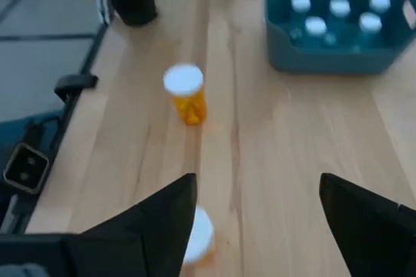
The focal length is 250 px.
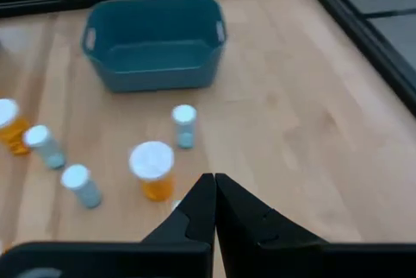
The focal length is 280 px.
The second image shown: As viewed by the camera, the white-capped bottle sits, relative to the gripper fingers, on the left.
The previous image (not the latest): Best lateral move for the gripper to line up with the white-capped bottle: right.
